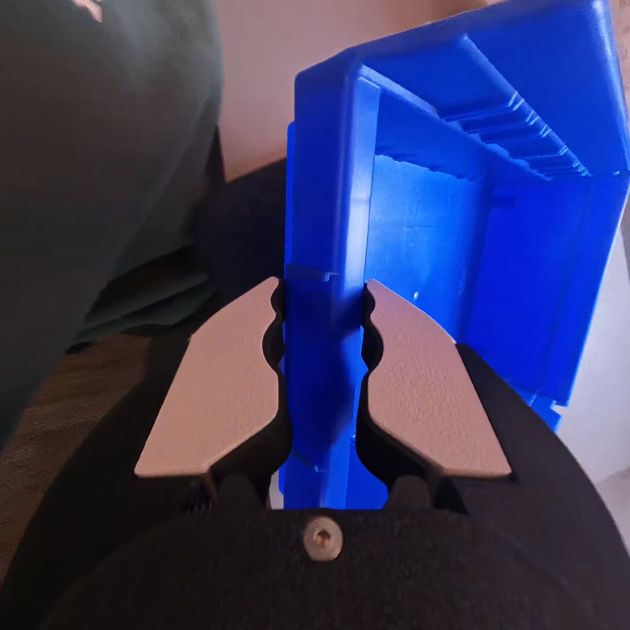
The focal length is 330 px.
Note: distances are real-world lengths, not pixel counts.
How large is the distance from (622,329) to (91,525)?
63.5 centimetres

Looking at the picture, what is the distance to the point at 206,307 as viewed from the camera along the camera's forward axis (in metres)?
0.33

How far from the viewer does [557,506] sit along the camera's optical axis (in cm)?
5.7

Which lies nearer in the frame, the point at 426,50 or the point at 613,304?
the point at 426,50

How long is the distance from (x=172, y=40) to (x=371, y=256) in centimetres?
19.5

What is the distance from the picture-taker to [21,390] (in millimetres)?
192

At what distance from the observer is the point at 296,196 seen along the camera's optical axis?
12.4 cm

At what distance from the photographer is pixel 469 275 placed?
0.32 m

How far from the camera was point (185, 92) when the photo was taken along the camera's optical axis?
0.745 feet

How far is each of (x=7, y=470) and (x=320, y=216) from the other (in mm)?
1142

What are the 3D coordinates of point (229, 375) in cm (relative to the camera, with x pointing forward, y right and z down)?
(8.4, -2.1, 1.5)

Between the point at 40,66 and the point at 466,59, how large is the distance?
16.9 centimetres

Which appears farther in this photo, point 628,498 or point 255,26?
point 628,498

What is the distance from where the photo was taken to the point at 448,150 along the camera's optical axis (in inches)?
7.29

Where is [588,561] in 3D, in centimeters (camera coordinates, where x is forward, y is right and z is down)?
(5.1, 4.1, 3.7)

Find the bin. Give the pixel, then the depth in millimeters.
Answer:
(507, 250), 313 millimeters

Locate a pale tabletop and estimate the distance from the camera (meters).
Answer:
(313, 35), 0.322 meters

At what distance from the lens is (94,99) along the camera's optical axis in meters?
0.17

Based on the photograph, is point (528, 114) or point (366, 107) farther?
point (528, 114)
